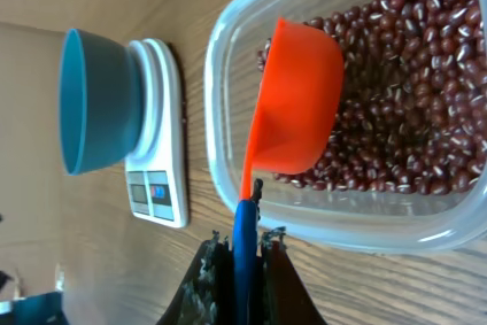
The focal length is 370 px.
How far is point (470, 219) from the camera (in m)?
0.099
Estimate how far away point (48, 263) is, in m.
1.085
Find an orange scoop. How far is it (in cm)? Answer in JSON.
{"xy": [296, 107], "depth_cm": 13.7}
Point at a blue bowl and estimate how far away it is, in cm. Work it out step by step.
Location: (100, 85)
Edges: (101, 37), (101, 167)
Apparent size = 167 − 37 = 130 px
True size ≈ 13.8 cm
Depth = focal length × true size ÷ apparent size = 370 × 13.8 ÷ 130 = 39.3 cm
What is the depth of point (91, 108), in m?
0.356
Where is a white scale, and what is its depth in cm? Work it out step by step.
Location: (154, 161)
Edges: (148, 39), (158, 221)
Apparent size = √((158 − 148)² + (221 − 39)²) = 182 px
True size ≈ 21.1 cm
Depth = focal length × true size ÷ apparent size = 370 × 21.1 ÷ 182 = 42.9 cm
